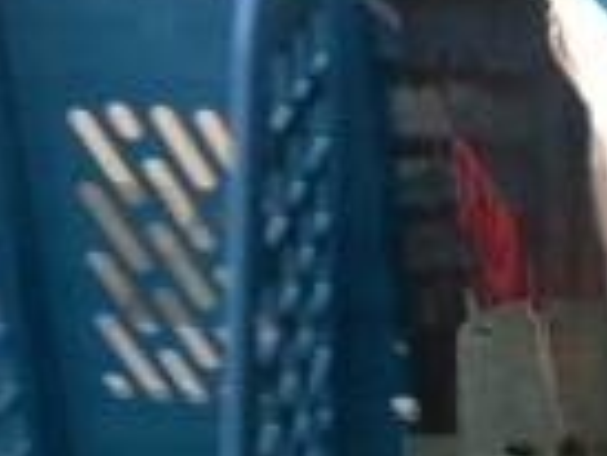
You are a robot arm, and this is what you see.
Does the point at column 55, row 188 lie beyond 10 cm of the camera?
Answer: yes
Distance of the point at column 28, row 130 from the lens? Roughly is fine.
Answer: Around 25 cm.
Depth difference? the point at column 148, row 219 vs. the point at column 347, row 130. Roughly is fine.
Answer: About 4 cm further away.
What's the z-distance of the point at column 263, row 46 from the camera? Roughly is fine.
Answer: About 15 cm from the camera.
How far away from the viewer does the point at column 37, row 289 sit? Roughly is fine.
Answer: Estimated at 27 cm.
